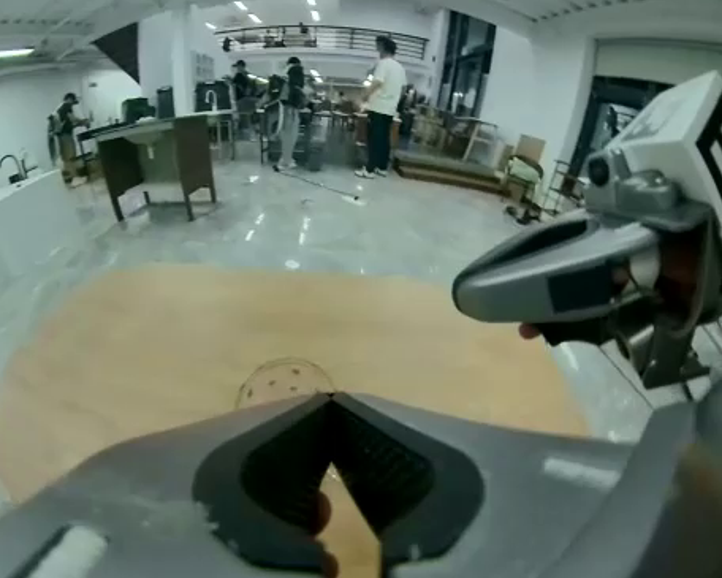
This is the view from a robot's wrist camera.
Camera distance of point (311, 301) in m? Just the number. 0.41
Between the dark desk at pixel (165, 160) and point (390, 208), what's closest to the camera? dark desk at pixel (165, 160)
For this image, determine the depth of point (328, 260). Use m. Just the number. 1.32
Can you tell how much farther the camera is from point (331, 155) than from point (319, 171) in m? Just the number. 0.55
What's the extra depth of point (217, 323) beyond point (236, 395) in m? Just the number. 0.07
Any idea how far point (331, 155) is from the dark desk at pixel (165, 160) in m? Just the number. 2.49
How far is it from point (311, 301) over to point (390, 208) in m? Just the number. 1.84
